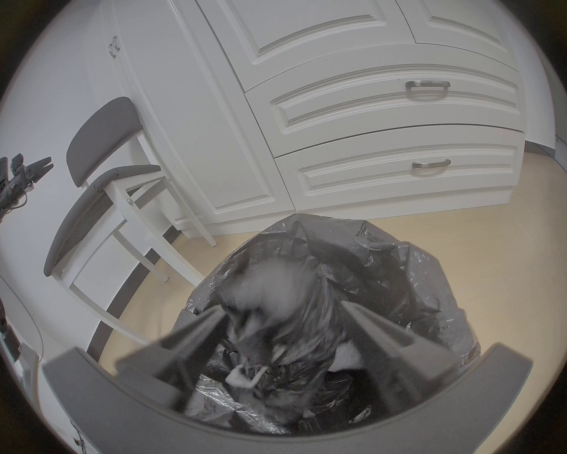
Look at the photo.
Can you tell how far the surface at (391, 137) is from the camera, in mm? The surface at (391, 137) sits about 267 mm away.
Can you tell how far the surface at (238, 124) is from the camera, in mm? The surface at (238, 124) sits about 345 mm away.
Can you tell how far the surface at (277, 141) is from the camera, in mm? The surface at (277, 141) sits about 354 mm away.
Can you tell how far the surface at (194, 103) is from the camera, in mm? The surface at (194, 103) sits about 318 mm away.
